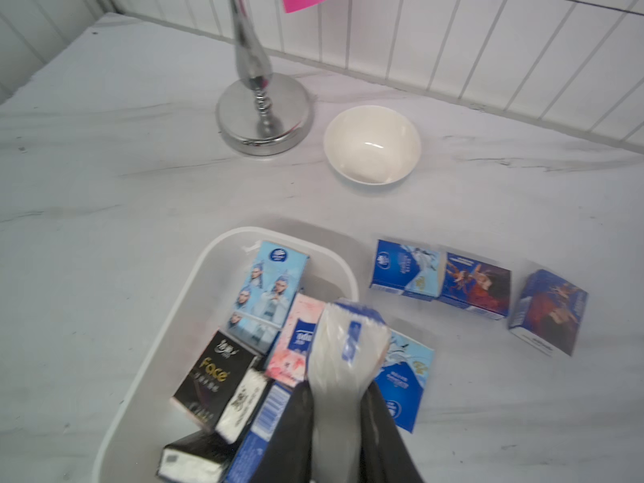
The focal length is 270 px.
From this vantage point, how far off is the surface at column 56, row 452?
27.4 centimetres.

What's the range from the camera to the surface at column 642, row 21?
30.7 centimetres.

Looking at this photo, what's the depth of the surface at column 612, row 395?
26.5 centimetres.

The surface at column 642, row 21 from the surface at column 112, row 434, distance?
68.4 centimetres.

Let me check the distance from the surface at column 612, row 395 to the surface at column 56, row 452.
56.1 centimetres.

